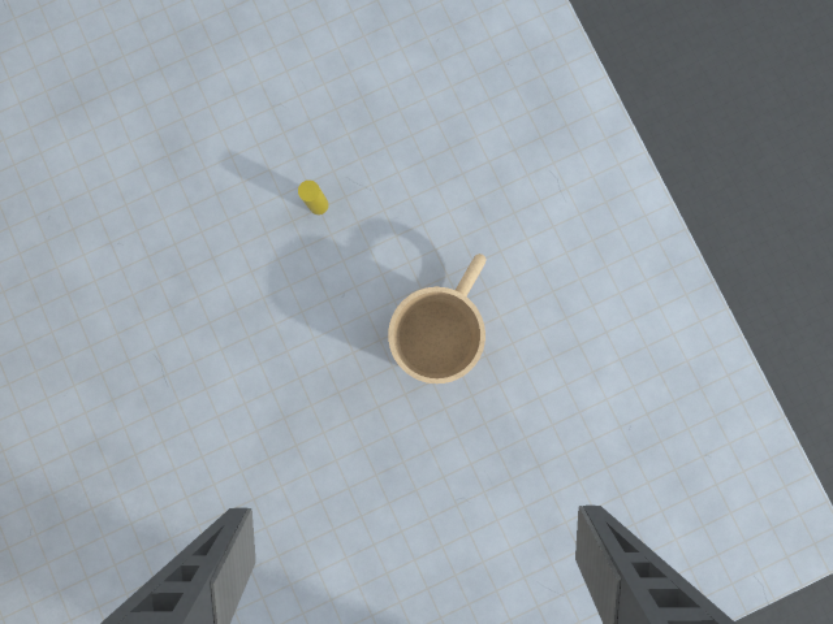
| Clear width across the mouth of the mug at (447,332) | 64mm |
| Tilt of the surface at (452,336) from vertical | 90 degrees |
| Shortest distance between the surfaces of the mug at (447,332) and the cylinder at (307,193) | 107mm |
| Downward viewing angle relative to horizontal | 85 degrees |
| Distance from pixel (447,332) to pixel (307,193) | 158mm |
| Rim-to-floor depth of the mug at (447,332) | 55mm |
